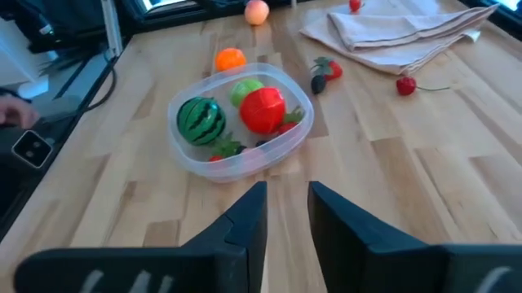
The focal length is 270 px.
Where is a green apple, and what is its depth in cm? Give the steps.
Pixel: (249, 85)
Endpoints: (230, 100), (255, 80)
Apparent size = √((255 - 230)² + (100 - 80)²) = 32 px
True size ≈ 4.4 cm
Depth = focal length × true size / apparent size = 270 × 4.4 / 32 = 37.1 cm
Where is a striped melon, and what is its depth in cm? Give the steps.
Pixel: (200, 119)
Endpoints: (185, 102), (215, 138)
Apparent size = √((215 - 185)² + (138 - 102)²) = 47 px
True size ≈ 5.5 cm
Depth = focal length × true size / apparent size = 270 × 5.5 / 47 = 31.6 cm
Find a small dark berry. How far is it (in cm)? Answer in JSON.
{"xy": [318, 80], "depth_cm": 38.1}
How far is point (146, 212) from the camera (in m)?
0.294
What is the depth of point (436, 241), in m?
0.227
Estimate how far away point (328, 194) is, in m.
0.090
